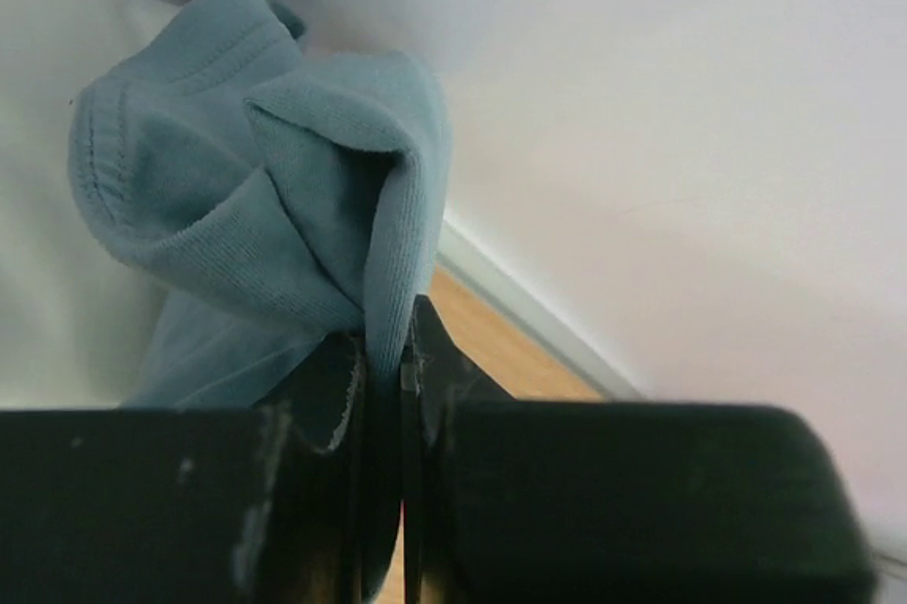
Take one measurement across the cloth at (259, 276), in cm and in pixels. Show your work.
True span ≈ 6.0 cm
Edges: (113, 255), (412, 299)
Apparent span = √((412 - 113)² + (299 - 255)²) = 302 px
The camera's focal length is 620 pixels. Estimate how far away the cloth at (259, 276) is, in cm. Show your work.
Depth = focal length × true span / apparent span = 620 × 6.0 / 302 = 12.3 cm
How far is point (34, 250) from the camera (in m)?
0.266
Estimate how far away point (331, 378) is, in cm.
9.1
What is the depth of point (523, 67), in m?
0.293
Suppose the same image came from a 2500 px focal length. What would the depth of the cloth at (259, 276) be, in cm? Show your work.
Depth = focal length × true span / apparent span = 2500 × 6.0 / 302 = 49.7 cm
